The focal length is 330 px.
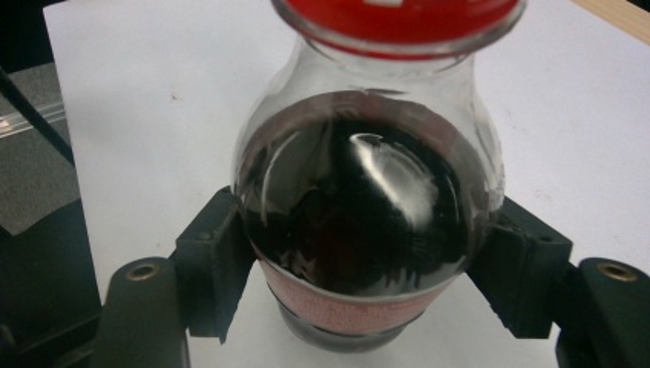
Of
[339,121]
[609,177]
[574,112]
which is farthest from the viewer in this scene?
[574,112]

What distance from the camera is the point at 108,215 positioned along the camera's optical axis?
0.219 metres

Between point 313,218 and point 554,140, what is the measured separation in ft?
0.842

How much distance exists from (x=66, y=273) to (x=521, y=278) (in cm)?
33.0

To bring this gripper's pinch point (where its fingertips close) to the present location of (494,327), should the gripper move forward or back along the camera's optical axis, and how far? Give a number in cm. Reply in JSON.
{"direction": "forward", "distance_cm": 6.9}

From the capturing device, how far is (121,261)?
20.2cm

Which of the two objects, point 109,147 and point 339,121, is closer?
point 339,121

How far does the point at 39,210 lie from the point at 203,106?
0.839 metres

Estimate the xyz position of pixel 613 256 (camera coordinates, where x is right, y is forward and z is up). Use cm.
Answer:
(17.6, 20.2, -4.5)

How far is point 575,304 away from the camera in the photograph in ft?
0.212

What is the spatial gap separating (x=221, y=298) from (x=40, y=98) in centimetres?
135.1

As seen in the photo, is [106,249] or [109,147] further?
[109,147]

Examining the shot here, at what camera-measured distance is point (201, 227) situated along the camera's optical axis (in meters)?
0.076

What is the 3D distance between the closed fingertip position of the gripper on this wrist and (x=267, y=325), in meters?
0.108

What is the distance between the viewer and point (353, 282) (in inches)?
2.74

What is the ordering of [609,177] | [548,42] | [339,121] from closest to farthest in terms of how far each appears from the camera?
[339,121] < [609,177] < [548,42]

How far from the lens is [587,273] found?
0.208 ft

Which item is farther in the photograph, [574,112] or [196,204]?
[574,112]

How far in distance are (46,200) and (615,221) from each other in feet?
3.589

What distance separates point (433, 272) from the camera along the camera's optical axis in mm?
71

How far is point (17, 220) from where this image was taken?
2.666 ft

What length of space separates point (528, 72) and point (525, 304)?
0.922ft

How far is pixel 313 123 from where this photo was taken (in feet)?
0.217

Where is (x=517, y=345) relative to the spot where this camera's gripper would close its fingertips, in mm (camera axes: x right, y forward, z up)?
(94, 64, -80)

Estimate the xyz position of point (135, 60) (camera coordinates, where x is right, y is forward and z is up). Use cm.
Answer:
(-17.1, 30.0, 11.1)

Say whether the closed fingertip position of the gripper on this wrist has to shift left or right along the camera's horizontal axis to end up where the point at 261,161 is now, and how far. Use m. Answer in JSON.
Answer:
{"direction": "left", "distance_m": 0.023}

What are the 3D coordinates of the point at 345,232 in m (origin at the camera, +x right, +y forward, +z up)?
(0.004, 0.066, -0.010)
